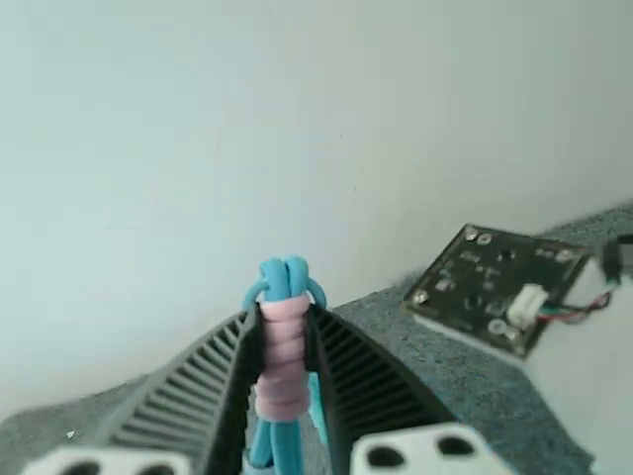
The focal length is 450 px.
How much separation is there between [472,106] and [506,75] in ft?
0.112

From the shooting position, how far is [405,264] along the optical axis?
471mm

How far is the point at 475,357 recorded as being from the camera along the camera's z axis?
355 millimetres

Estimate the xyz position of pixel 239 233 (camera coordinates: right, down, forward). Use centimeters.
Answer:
(-7.5, -0.8, 43.7)

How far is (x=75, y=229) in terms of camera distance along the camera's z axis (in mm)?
423

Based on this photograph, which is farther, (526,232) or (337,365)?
(526,232)

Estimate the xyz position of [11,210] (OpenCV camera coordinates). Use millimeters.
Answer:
(-278, -28, 408)

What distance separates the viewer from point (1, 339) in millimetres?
501

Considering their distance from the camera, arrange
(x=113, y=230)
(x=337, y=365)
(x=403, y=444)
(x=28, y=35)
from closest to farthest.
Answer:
(x=403, y=444) < (x=337, y=365) < (x=28, y=35) < (x=113, y=230)

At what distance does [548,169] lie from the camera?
0.417m

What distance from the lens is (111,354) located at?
514 millimetres

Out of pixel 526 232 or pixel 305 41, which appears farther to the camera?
pixel 526 232

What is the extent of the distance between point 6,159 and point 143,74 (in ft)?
0.482

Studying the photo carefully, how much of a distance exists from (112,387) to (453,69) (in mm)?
501

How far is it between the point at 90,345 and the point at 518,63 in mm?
515

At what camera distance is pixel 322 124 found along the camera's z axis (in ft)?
1.245

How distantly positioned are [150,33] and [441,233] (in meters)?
0.313

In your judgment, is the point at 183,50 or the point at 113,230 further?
the point at 113,230

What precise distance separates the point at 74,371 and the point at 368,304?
1.177 feet

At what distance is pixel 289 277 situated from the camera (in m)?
0.130

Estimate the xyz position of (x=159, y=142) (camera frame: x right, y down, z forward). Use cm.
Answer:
(-13.3, -8.4, 37.9)

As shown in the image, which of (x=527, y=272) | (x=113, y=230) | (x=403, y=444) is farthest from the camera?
(x=113, y=230)

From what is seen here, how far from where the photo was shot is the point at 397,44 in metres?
0.346
